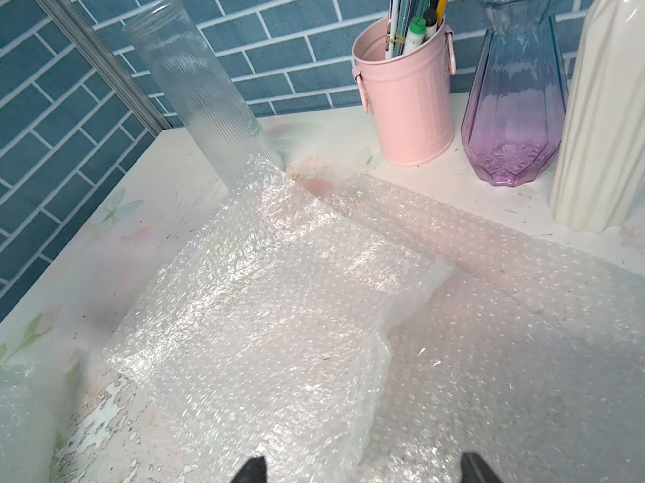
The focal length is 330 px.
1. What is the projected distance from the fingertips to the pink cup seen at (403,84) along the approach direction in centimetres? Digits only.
30.4
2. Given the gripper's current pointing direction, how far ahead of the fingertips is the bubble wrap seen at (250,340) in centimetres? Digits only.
21.0
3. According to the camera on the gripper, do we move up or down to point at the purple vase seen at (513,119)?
up
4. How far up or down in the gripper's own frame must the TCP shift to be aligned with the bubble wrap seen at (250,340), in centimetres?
down by 11.2
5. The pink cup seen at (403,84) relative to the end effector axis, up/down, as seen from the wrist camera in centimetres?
up by 10.4
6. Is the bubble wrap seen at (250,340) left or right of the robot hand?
left
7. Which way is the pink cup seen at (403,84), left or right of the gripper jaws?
right
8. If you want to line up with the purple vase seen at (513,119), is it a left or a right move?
right
